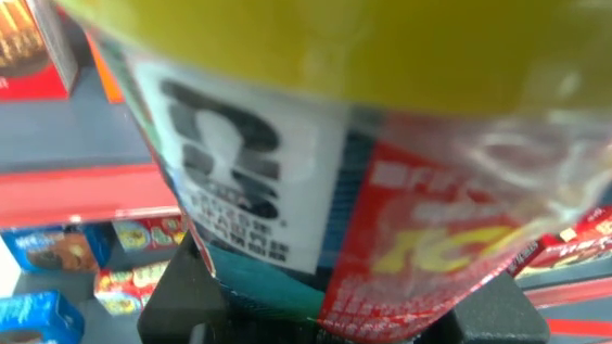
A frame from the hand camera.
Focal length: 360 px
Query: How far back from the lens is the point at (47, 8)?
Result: The camera is 258 millimeters from the point at (47, 8).
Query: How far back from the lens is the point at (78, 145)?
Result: The camera is 255 millimeters from the point at (78, 145).
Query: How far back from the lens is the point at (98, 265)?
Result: The camera is 566 millimeters from the point at (98, 265).
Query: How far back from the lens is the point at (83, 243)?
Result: The camera is 533 millimeters from the point at (83, 243).
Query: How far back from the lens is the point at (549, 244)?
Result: The camera is 639 millimeters from the point at (549, 244).
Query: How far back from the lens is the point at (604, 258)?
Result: The camera is 748 millimeters from the point at (604, 258).
